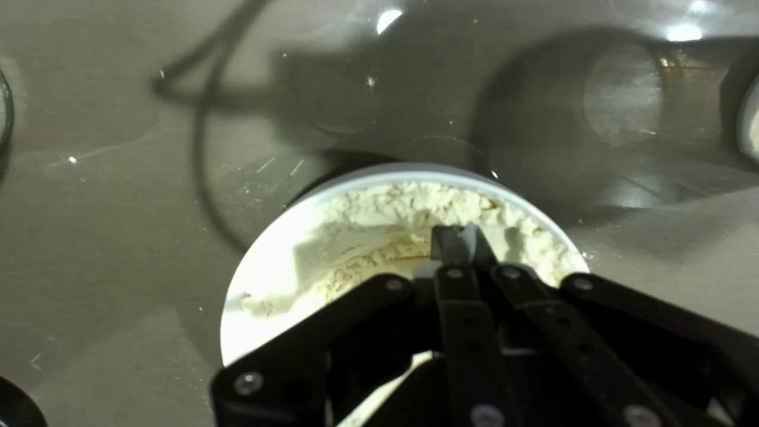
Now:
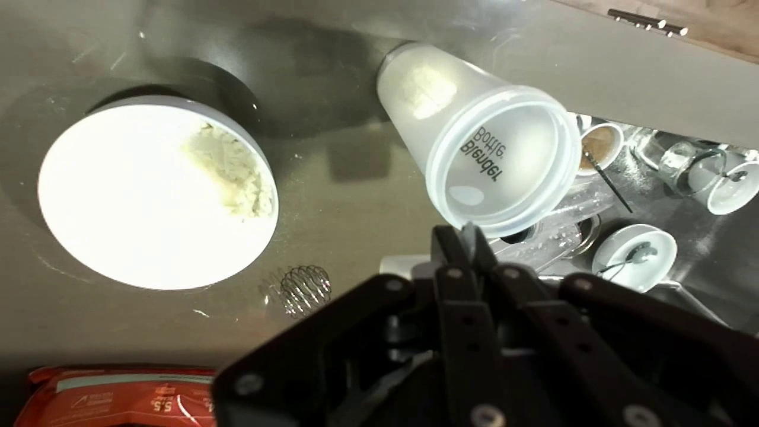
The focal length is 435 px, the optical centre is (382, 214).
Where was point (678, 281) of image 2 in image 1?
out of view
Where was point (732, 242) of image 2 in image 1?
out of view
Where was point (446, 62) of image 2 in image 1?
out of view
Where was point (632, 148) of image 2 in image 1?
out of view
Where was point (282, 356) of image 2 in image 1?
on the gripper
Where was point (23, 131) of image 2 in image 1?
[205, 227]
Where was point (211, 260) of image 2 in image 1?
out of view
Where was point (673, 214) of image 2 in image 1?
out of view
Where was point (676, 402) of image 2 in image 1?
on the gripper
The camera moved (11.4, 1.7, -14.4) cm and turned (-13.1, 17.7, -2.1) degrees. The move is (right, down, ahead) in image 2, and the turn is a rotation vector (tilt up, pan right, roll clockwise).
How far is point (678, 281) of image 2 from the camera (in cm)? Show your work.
In image 1: out of view, so can't triangulate
Depth by eye: about 89.2 cm
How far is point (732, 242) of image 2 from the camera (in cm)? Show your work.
In image 1: out of view, so can't triangulate
Depth by eye: about 86.5 cm
